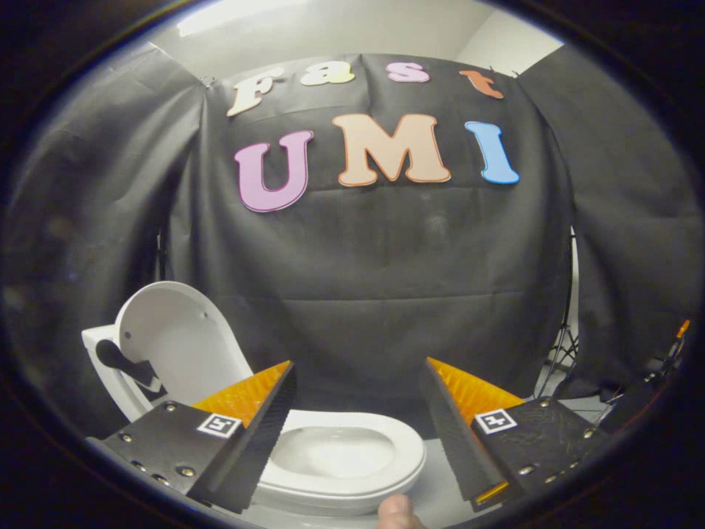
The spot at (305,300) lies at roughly 30 inches from the camera.
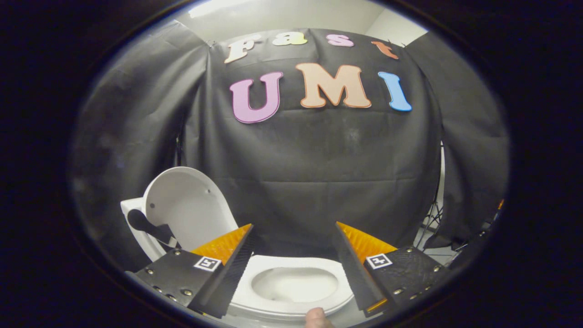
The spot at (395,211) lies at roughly 25 inches from the camera.
